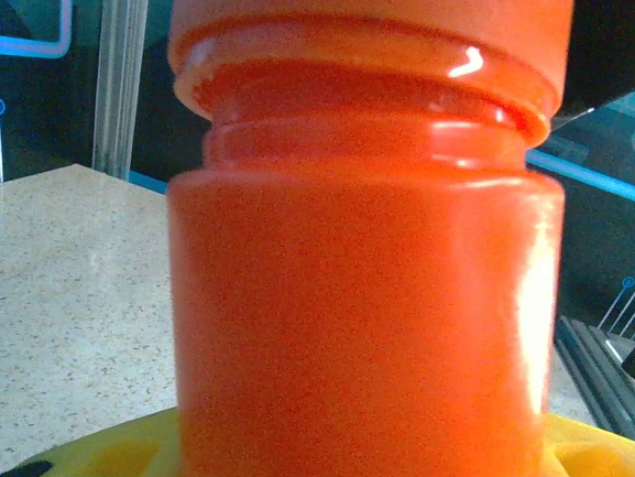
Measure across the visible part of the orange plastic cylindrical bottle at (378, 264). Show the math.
Actual size: about 5.0 cm
Edge pixels: (171, 264), (558, 264)
Size in the image = 558 - 171 = 387 px
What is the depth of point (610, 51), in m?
0.090
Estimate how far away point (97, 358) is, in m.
0.310
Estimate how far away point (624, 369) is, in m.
0.552
